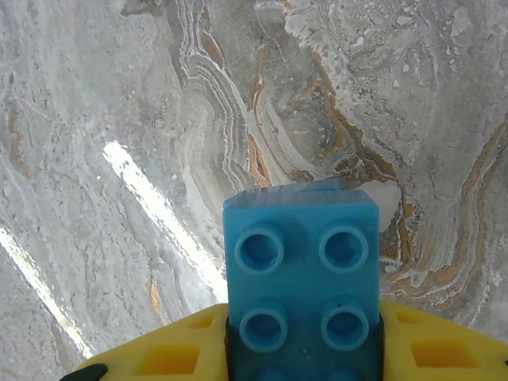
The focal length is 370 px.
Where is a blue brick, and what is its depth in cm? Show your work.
Pixel: (303, 339)
Opposite edges: (229, 296), (378, 292)
Span in pixels = √((378 - 229)² + (296 - 292)²) = 149 px
Real span ≈ 3.2 cm
Distance = focal length × real span / span in pixels = 370 × 3.2 / 149 = 7.9 cm
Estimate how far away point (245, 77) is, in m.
0.152
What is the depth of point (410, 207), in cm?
15.0
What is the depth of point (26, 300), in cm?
18.0
